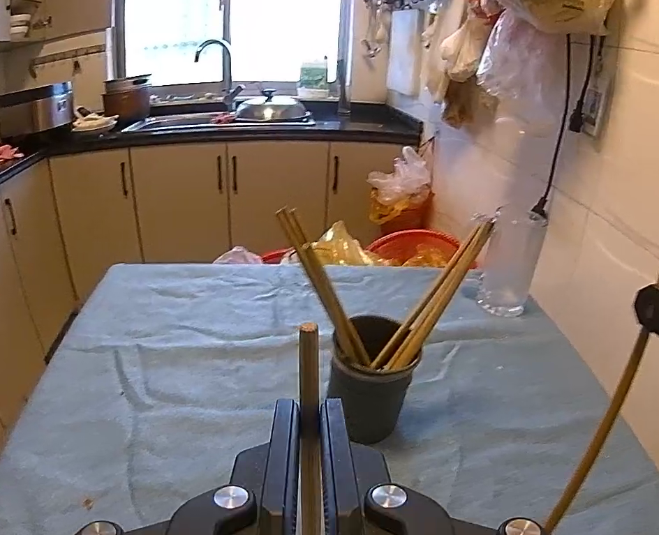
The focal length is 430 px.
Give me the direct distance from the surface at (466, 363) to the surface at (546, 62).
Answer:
Roughly 60.0 cm
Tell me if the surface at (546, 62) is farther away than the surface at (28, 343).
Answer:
No
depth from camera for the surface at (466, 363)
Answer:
Roughly 51.2 cm
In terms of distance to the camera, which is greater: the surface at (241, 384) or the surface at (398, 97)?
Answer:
The surface at (398, 97)
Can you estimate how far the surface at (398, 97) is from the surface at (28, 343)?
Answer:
Roughly 180.2 cm
